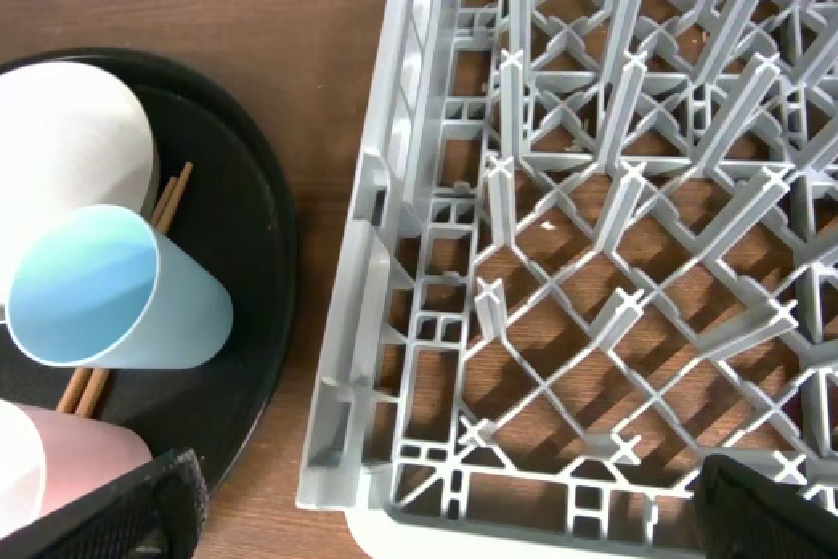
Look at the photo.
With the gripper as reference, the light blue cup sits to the left.
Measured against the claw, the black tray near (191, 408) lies left.
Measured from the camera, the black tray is 300 millimetres away.
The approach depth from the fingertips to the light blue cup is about 180 millimetres.
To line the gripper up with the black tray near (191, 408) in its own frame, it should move 148 millimetres to the left and 117 millimetres down.
